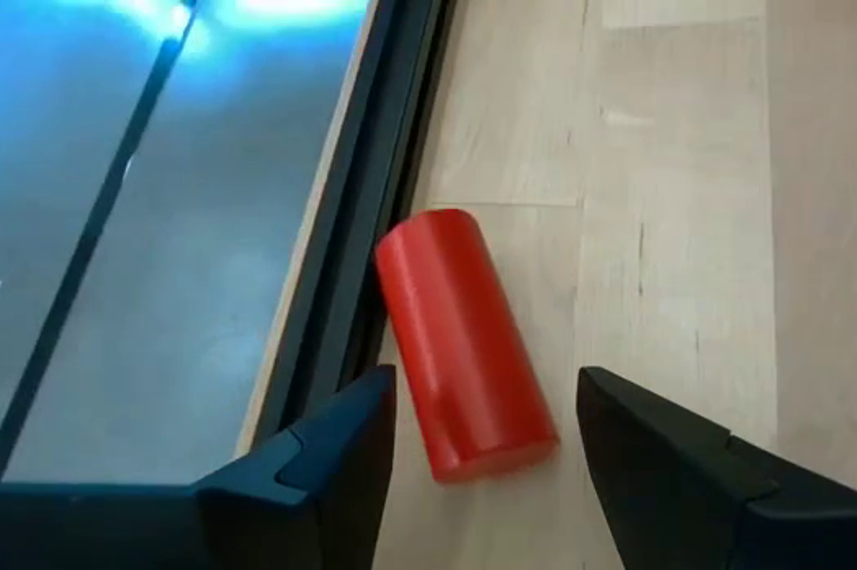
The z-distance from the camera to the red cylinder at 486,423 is 11.1 centimetres.
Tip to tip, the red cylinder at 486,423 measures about 6.5 centimetres.
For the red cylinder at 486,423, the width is 2.8 centimetres.
